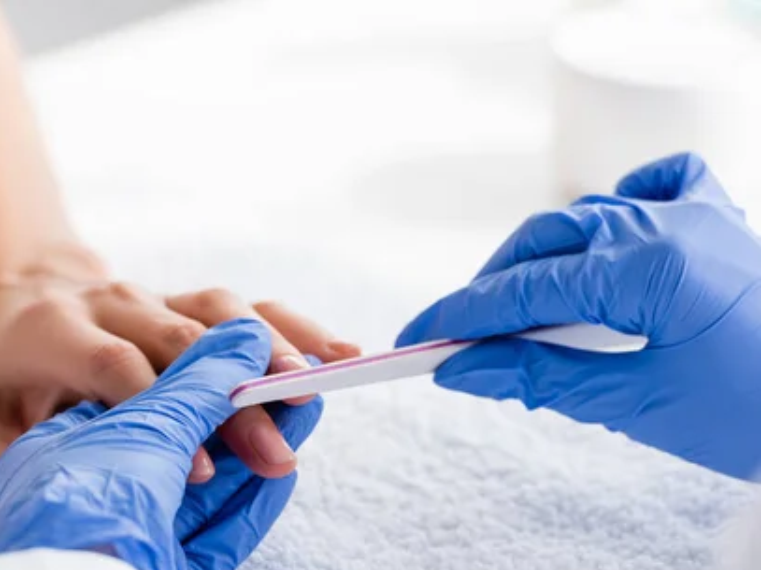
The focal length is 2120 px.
How long is the nail file from one end to the other? Measure in cm. Number only. 16.5
distance the nail file at [417, 363] and the blue latex glove at [150, 473]
Measure in cm. Number only. 12.9
